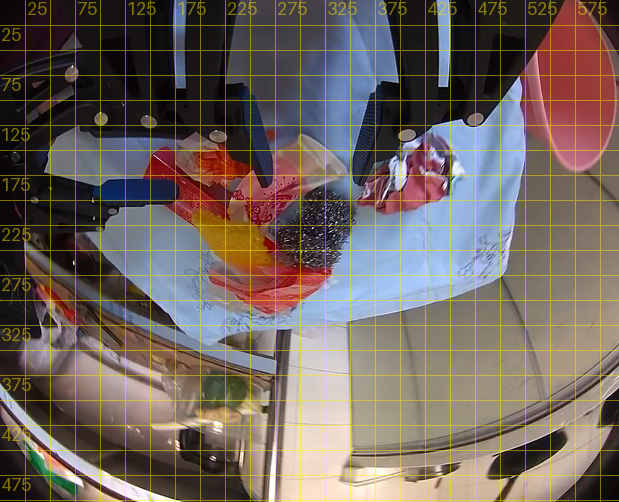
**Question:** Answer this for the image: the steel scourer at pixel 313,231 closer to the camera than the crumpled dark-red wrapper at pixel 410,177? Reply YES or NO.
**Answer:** NO.

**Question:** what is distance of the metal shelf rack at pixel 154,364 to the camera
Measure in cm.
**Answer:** 51.3 cm.

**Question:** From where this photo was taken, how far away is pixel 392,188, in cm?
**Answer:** 14.3 cm.

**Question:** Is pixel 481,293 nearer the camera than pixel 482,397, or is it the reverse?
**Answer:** Pixel 482,397.

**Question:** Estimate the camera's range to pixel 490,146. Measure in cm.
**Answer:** 14.8 cm.

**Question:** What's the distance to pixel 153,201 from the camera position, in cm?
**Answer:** 12.7 cm.

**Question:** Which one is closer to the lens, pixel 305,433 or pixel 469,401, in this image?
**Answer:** Pixel 469,401.

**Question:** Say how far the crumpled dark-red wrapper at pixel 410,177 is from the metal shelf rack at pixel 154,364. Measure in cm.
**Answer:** 75.4 cm.

